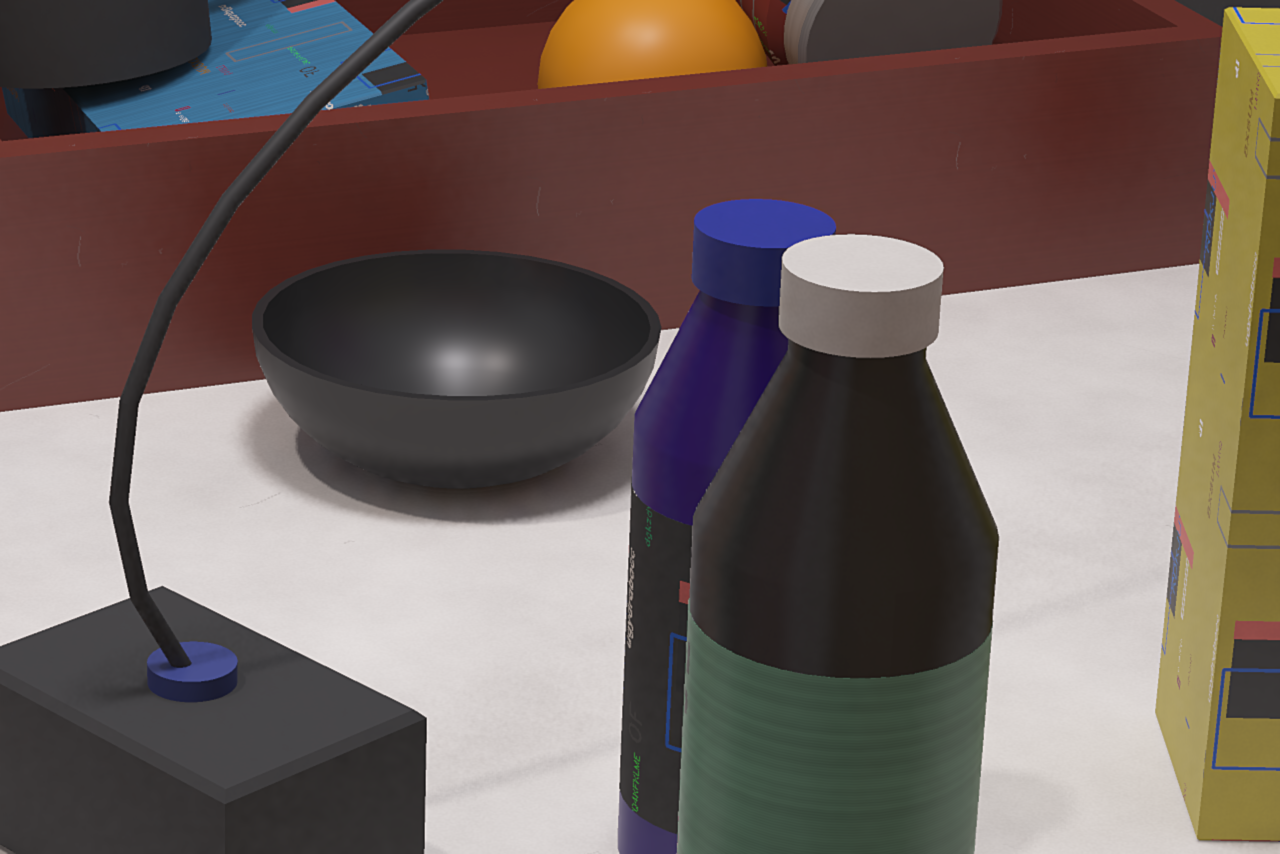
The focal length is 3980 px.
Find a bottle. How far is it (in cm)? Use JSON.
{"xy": [841, 585], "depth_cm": 73.6}
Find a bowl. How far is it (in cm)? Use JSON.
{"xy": [455, 351], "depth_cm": 113.2}
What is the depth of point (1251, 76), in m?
0.87
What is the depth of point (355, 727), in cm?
85.0
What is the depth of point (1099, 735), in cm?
95.7
